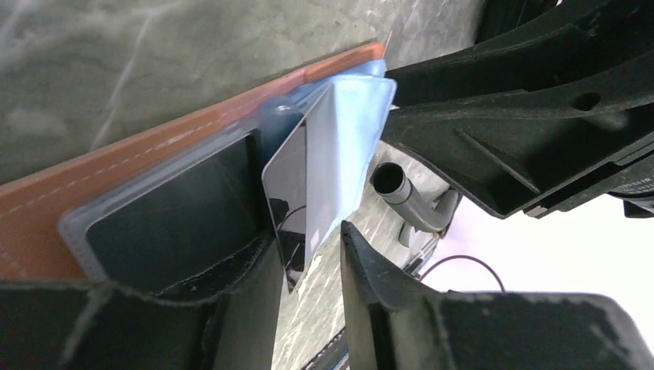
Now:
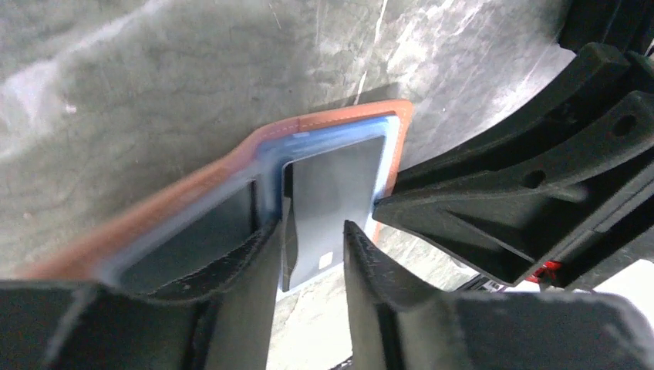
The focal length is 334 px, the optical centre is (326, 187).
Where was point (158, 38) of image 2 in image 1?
out of view
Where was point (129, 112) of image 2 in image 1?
[265, 0]
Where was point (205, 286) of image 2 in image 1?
on the gripper
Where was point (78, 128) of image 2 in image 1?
[229, 0]
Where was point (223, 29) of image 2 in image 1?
out of view
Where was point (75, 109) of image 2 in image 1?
out of view
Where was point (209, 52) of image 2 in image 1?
out of view
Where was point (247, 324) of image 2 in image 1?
on the gripper
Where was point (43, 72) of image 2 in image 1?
out of view
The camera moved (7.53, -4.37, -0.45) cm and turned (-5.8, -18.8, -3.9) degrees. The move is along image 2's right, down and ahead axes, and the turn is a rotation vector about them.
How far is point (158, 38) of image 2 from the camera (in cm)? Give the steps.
In image 1: out of view, so can't triangulate
Depth ~ 9.1 cm
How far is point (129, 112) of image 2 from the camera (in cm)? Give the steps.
In image 1: (265, 0)
Lens distortion: small
With the camera's turn undone = (265, 0) rotated by (5.8, 18.8, 3.9) degrees = (390, -48)
Disparity in x = 390 - 129 = 261 px
Pixels from centre = 390 - 326 = 64 px
Depth = (focal length * move right - pixels from centre * move ahead) / disparity = (334 * 7.53 - 64 * (-0.45)) / 261 = (2515.02 - (-28.8)) / 261 = 2543.82 / 261 = 9.7 cm
